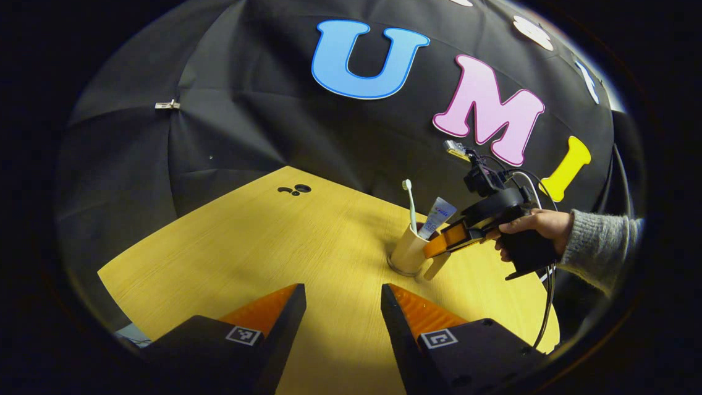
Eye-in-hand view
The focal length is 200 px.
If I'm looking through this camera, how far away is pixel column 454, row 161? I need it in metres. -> 0.550 m.
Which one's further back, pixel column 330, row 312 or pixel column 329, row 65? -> Pixel column 329, row 65.
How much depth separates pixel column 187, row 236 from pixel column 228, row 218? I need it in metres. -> 0.093 m.
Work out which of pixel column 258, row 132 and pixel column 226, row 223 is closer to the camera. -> Pixel column 226, row 223.
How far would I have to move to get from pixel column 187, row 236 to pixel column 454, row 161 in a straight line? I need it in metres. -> 0.729 m.
